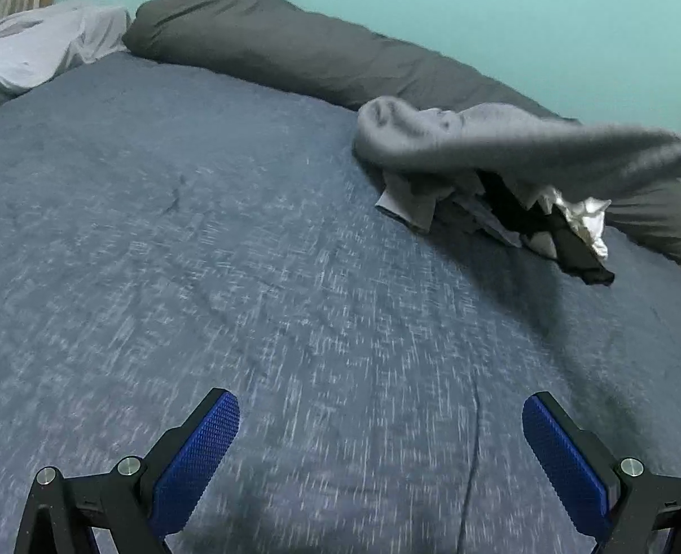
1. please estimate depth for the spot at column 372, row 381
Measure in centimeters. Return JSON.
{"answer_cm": 26.7}
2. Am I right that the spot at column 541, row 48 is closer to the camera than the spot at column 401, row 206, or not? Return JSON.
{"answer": false}
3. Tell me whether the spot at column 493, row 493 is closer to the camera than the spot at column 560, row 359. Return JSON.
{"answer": true}
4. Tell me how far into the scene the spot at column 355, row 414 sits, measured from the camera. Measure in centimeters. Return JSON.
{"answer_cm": 24.3}
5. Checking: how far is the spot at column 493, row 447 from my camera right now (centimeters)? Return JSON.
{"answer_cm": 24.7}
